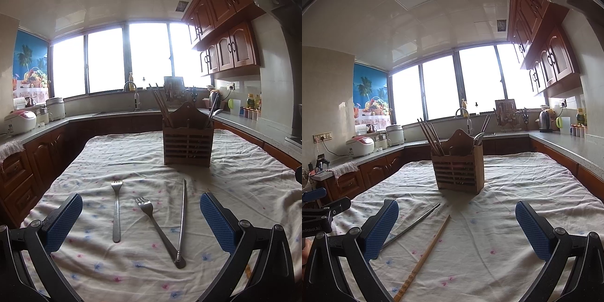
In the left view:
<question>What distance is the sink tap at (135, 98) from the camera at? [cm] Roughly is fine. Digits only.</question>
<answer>174</answer>
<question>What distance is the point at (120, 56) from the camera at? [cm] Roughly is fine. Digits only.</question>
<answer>182</answer>
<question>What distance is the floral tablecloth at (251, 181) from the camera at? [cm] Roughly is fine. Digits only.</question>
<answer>32</answer>
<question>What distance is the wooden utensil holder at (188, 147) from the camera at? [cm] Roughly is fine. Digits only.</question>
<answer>40</answer>
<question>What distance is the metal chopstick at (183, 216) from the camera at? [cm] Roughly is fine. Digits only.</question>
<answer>24</answer>
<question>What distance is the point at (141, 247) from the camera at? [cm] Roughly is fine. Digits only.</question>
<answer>18</answer>
